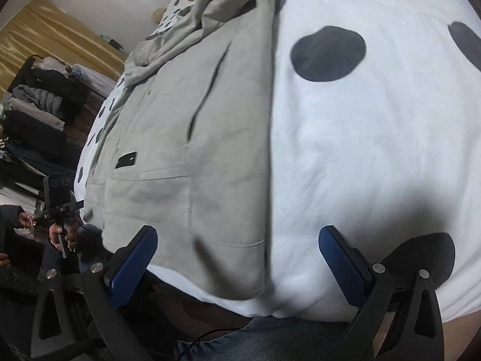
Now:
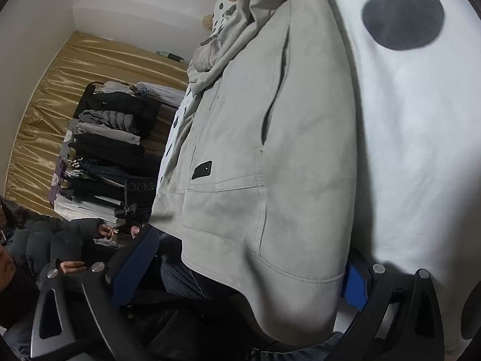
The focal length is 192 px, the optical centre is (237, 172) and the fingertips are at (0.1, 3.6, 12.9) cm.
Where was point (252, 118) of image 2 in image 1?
[180, 118]
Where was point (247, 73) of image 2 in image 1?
[181, 77]
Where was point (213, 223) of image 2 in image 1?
[137, 209]
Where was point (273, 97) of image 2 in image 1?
[201, 103]
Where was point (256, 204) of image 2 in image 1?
[181, 191]
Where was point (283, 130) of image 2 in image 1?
[208, 133]
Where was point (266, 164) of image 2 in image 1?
[192, 159]
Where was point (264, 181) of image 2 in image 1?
[188, 172]
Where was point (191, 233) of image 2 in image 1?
[114, 220]
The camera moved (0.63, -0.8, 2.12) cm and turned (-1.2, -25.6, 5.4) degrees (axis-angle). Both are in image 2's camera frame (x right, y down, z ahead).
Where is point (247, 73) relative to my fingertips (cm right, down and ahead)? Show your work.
Same point in image 1: (181, 77)
Lens distortion: too large to triangulate
Estimated depth ≈ 20.3 cm
Right of the camera ≈ 1.1 cm
Down from the camera ≈ -11.5 cm
Offset = (right, down, depth) - fingertips = (1.1, -11.5, 20.3) - (0.1, 3.6, 12.9) = (1.0, -15.1, 7.4) cm
Would the fingertips close on that exact spot? no
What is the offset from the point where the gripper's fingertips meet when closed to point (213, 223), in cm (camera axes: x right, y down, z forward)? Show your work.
Same point in image 1: (137, 209)
Lens distortion: too large to triangulate
Estimated depth ≈ 16.4 cm
Right of the camera ≈ -2.1 cm
Down from the camera ≈ 4.5 cm
Offset = (right, down, depth) - fingertips = (-2.1, 4.5, 16.4) - (0.1, 3.6, 12.9) = (-2.2, 0.9, 3.5) cm
Would the fingertips close on that exact spot? no
